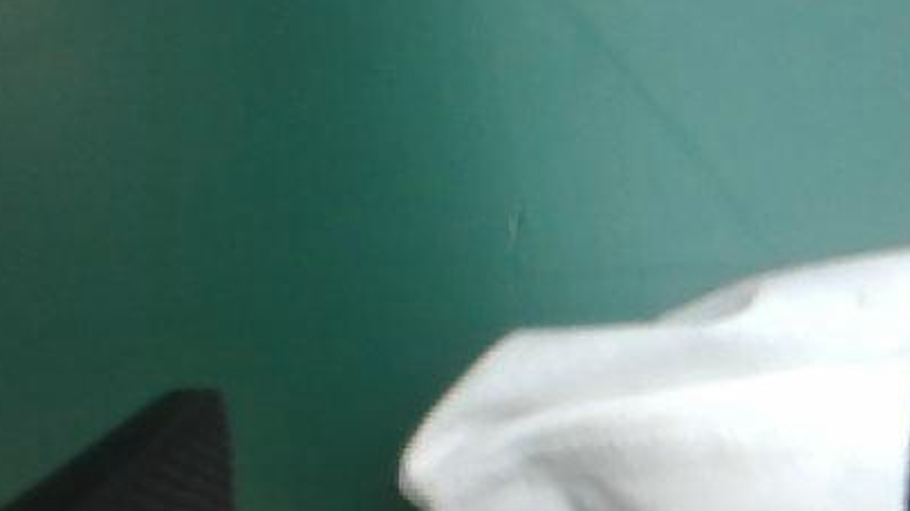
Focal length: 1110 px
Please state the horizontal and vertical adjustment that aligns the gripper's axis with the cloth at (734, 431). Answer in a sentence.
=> It's 0.031 meters right and 0.047 meters down in the gripper's frame.
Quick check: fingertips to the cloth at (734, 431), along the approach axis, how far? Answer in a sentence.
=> The cloth at (734, 431) is 0.077 meters ahead.
